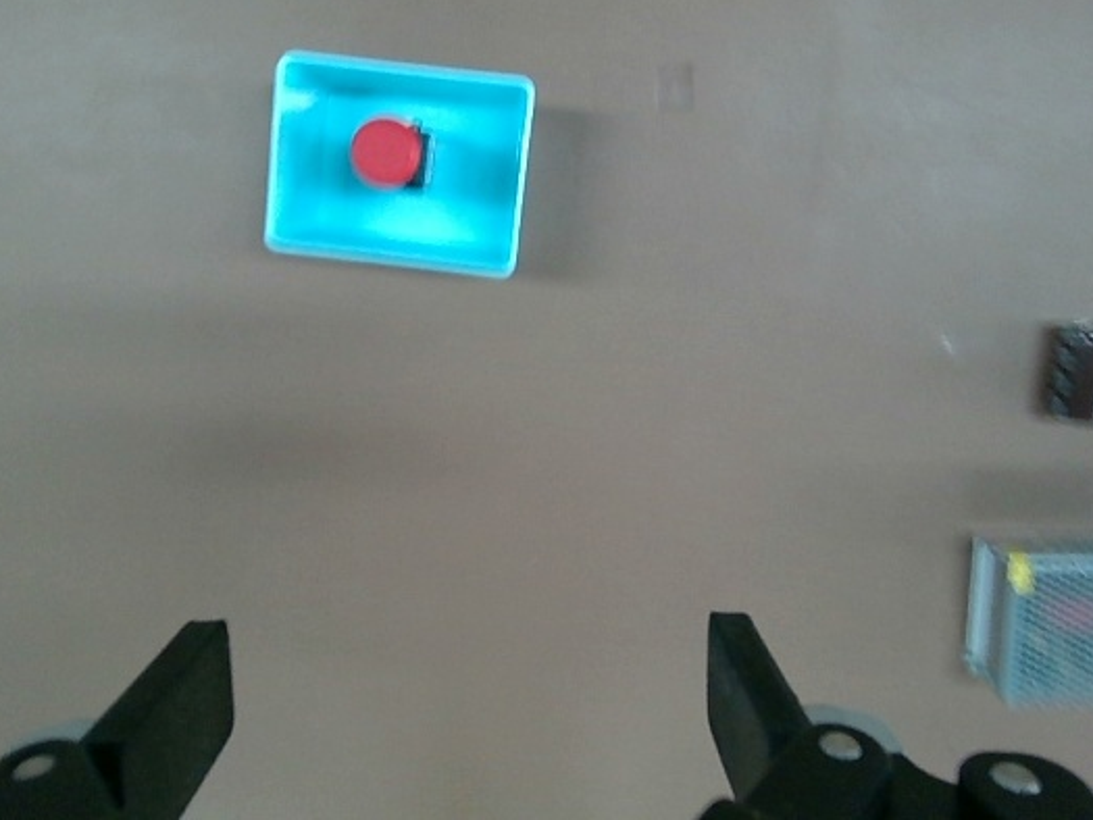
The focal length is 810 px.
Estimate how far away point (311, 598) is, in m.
0.563
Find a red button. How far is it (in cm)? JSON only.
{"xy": [388, 152], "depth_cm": 43.4}
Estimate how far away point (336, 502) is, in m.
0.552
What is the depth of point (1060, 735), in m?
0.558
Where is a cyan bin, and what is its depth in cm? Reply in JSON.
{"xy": [488, 175], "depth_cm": 51.5}
